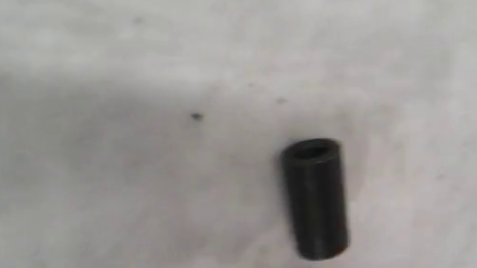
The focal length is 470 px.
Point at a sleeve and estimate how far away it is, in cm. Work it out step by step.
Location: (315, 198)
Edge pixels: (309, 140), (321, 259)
Span in pixels = √((321 − 309)² + (259 − 140)²) = 120 px
Real span ≈ 3.7 cm
Depth = focal length × real span / span in pixels = 470 × 3.7 / 120 = 14.5 cm
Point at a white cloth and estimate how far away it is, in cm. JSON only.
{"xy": [84, 100], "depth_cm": 10.5}
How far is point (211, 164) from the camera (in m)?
0.12
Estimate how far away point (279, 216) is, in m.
0.14
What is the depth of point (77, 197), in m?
0.11
